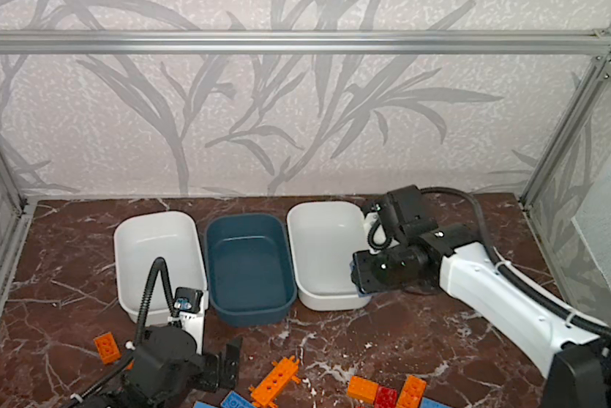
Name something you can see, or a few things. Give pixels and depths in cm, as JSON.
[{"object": "small orange lego brick", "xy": [104, 343], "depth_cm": 97.4}, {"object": "red lego brick upright", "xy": [385, 400], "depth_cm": 91.3}, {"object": "orange lego brick", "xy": [358, 387], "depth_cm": 92.2}, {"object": "long orange lego brick", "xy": [265, 393], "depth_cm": 91.8}, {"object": "teal plastic bin", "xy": [252, 275], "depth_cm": 108.7}, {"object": "orange lego brick", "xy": [410, 399], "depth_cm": 91.8}]
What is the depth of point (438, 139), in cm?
116.0
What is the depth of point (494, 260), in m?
0.62
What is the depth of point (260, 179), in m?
1.24
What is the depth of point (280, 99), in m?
1.08
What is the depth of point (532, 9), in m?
0.94
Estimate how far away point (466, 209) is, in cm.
121.9
